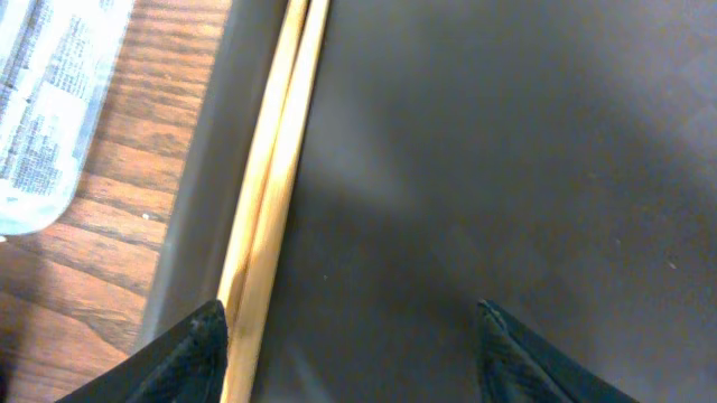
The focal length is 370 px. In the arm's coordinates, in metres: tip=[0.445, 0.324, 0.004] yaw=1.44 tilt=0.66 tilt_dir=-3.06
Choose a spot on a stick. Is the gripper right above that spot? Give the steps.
Stick: pixel (248, 330)
Spot straight below the gripper: (360, 328)
Gap right in the image ~ -0.031 m
Gap up in the image ~ -0.001 m
Image right, in the arm's axes = (cos(yaw), sin(yaw)) = (cos(1.44), sin(1.44)) = (0.130, 0.991)
Image up, in the arm's axes = (-sin(yaw), cos(yaw)) = (-0.991, 0.130)
Move = gap right * image right + gap up * image up = -0.031 * (0.130, 0.991) + (-0.001) * (-0.991, 0.130) = (-0.003, -0.031) m
Goal = tip + move = (0.445, 0.324) + (-0.003, -0.031) = (0.442, 0.293) m
Length of the move = sqrt((-0.003)**2 + (-0.031)**2) = 0.031 m
Lined up (within 0.02 m)? 0.031 >= 0.02, so no
